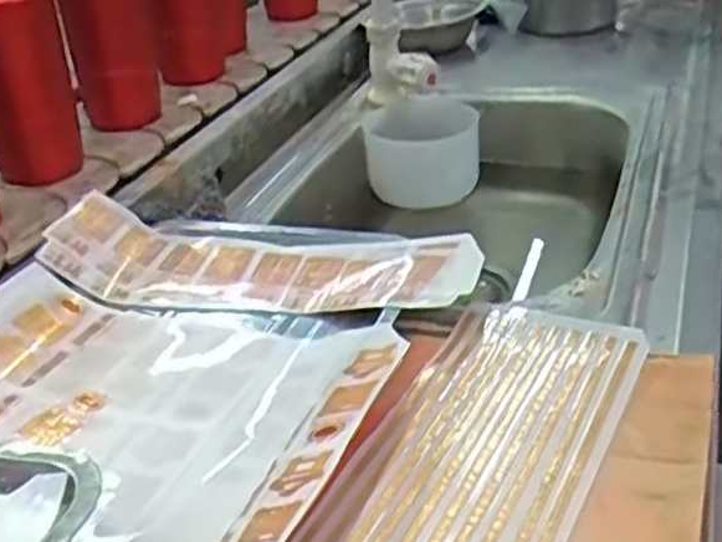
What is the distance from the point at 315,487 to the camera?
0.416m

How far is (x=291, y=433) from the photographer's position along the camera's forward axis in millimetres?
487

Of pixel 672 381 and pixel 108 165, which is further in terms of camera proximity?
pixel 108 165

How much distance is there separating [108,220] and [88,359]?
0.463 ft

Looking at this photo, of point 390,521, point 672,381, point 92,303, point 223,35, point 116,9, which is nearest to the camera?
point 390,521

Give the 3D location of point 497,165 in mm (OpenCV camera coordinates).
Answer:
(151, -116, 961)

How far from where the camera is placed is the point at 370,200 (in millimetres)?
909

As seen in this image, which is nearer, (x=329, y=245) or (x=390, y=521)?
(x=390, y=521)

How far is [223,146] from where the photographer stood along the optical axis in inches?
33.23

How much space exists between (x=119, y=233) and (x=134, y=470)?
0.247 m

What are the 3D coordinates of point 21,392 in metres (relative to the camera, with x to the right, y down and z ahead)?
(-0.214, 0.076, 0.565)

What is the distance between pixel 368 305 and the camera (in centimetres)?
59.0

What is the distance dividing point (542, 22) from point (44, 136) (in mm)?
638

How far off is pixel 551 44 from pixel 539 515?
0.779 metres

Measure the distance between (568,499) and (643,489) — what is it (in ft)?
0.124

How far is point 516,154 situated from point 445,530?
2.021 ft

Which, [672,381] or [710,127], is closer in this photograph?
[672,381]

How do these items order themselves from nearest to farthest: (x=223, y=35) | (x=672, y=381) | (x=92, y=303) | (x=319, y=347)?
(x=672, y=381)
(x=319, y=347)
(x=92, y=303)
(x=223, y=35)

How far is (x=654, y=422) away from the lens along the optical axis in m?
0.466

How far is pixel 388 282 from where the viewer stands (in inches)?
23.18

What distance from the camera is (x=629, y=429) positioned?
464 mm

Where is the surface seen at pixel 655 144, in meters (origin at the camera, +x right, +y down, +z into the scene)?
(0.259, -0.111, 0.759)

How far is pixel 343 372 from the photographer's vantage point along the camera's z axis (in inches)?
20.38
